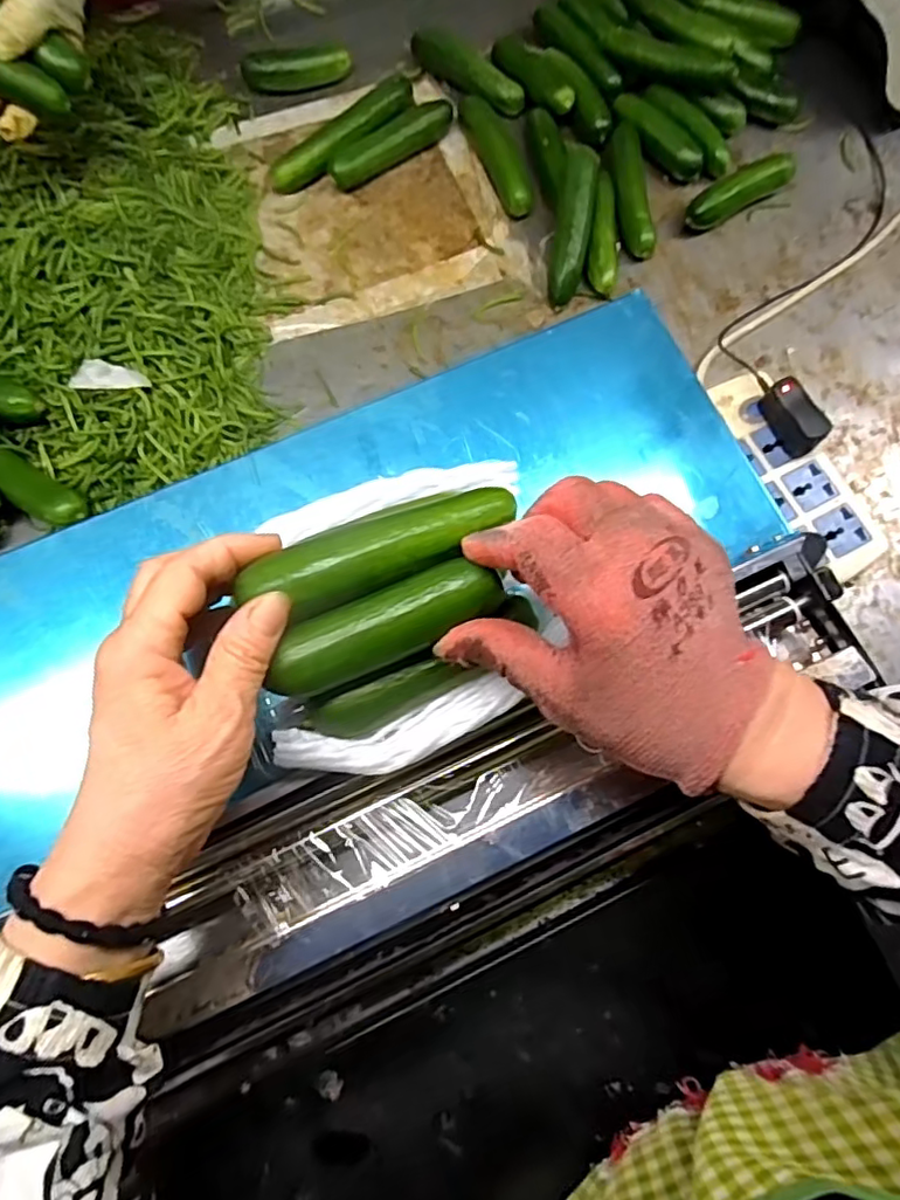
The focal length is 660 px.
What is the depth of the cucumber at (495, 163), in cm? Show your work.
Edge pixels: (464, 95), (526, 218)
True size ≈ 12.6 cm
Apparent size = √((526 − 464)² + (218 − 95)²) = 138 px
Depth = focal length × true size / apparent size = 660 × 12.6 / 138 = 60.3 cm
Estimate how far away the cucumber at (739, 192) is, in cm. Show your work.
Edge pixels: (683, 224), (794, 160)
True size ≈ 11.7 cm
Apparent size = √((794 − 683)² + (224 − 160)²) = 128 px
Depth = focal length × true size / apparent size = 660 × 11.7 / 128 = 60.3 cm
